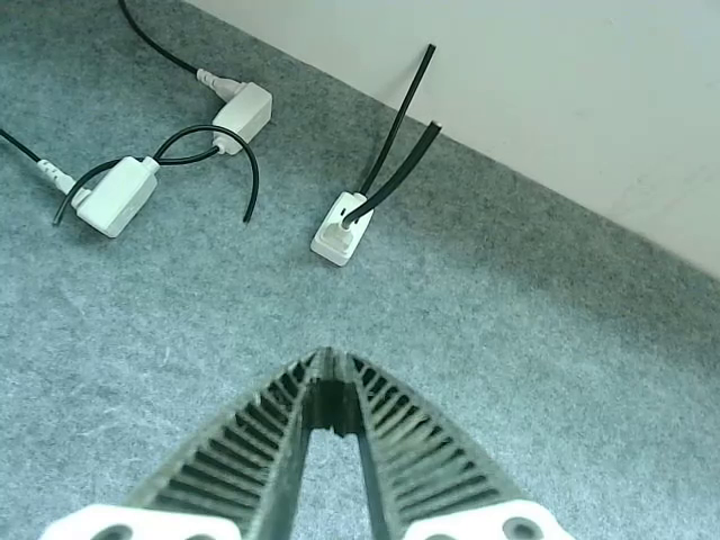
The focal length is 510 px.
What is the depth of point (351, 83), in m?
0.430
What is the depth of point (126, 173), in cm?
33.2
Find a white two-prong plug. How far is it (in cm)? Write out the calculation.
Position in the image: (335, 242)
Endpoints: (325, 216), (361, 237)
Apparent span = sqrt((361 - 325)^2 + (237 - 216)^2) = 42 px
Physical span ≈ 3.1 cm
Depth = focal length * physical span / apparent span = 510 * 3.1 / 42 = 37.6 cm
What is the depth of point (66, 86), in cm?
37.8
